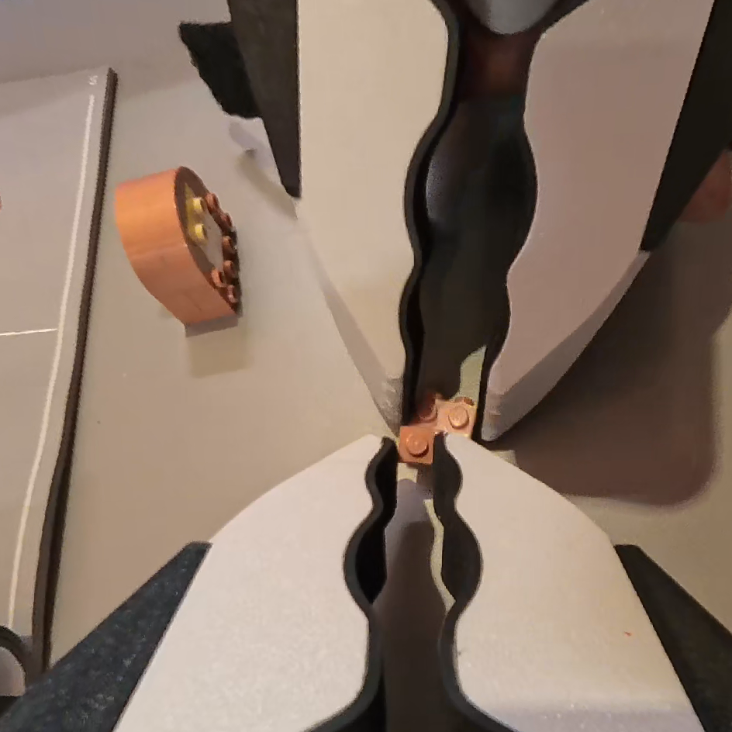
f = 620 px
Prompt: Find the distance between point (594, 246) and the camera.
(1) 707 mm
(2) 394 mm
(3) 123 mm
(4) 220 mm
Response: 3

Prompt: How far back from the lens is point (1, 584)?
(1) 164 mm
(2) 98 mm
(3) 273 mm
(4) 454 mm
Response: 1

Prompt: Work out which of point (54, 704) and point (388, 25) is closer to the camera.
(1) point (54, 704)
(2) point (388, 25)
Response: 1

Prompt: Is the distance from the camera to point (387, 267) greater than the distance to point (110, 154)?
(1) No
(2) Yes
Response: 1

Prompt: How far do you reckon point (388, 25) is from point (73, 212)?
(1) 40 mm
(2) 135 mm
(3) 74 mm
Response: 2

Prompt: I want to know how far point (73, 212) is from the camera.
(1) 102 mm
(2) 215 mm
(3) 952 mm
(4) 453 mm
Response: 2

Prompt: Judging from the image, how far is point (387, 267) from point (110, 154)?
(1) 82 mm
(2) 133 mm
(3) 51 mm
(4) 215 mm
Response: 2

